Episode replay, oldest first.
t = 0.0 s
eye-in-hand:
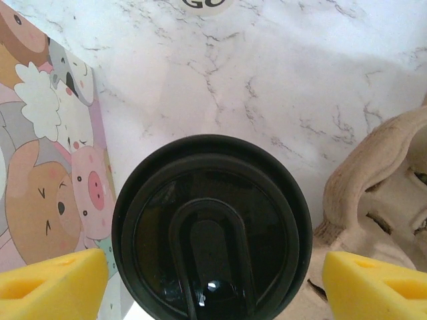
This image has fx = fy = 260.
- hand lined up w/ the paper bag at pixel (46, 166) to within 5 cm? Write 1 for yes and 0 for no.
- 0
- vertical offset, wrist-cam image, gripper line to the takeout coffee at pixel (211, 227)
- up: 0.5 cm
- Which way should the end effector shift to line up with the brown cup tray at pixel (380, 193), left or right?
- right
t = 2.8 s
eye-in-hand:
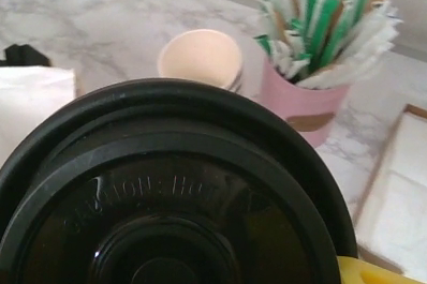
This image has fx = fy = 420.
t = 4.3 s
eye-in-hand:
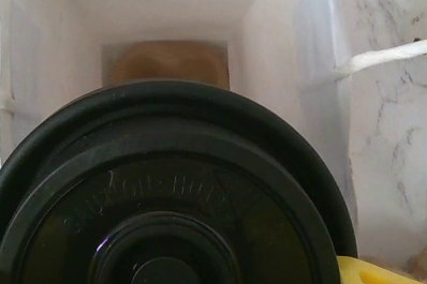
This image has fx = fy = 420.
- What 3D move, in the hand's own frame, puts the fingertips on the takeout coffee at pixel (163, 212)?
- left: 0.0 cm, up: 2.3 cm, back: 0.5 cm
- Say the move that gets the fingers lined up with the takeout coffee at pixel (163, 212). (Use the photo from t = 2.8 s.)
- left: 0.0 cm, up: 2.2 cm
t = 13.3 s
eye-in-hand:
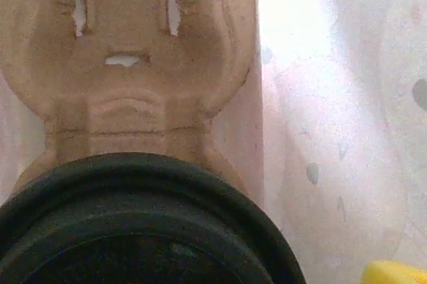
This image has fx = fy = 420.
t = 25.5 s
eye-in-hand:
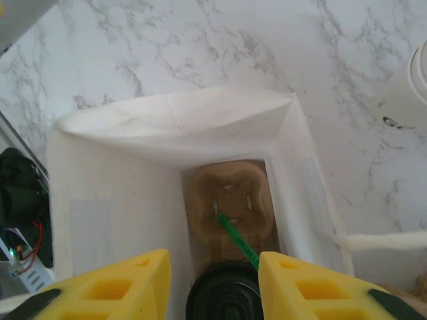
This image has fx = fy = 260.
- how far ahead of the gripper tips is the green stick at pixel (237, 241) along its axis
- 15.4 cm
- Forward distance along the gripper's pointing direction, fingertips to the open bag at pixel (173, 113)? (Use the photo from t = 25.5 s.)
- 5.4 cm
